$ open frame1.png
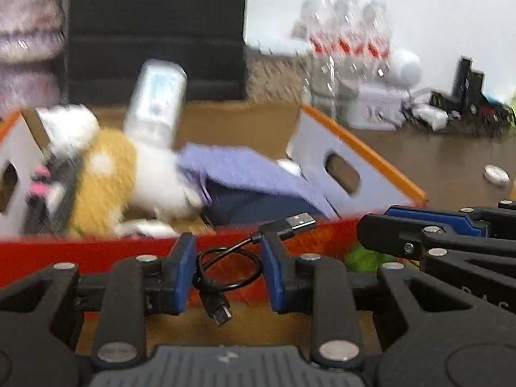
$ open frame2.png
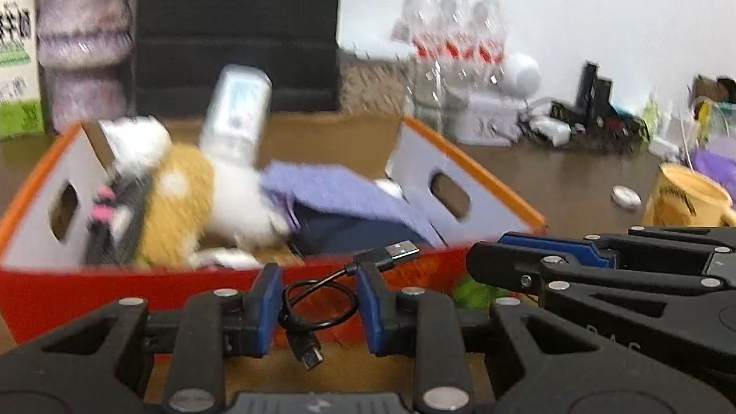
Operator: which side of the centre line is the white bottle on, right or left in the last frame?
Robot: left
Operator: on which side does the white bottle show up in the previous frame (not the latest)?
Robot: left
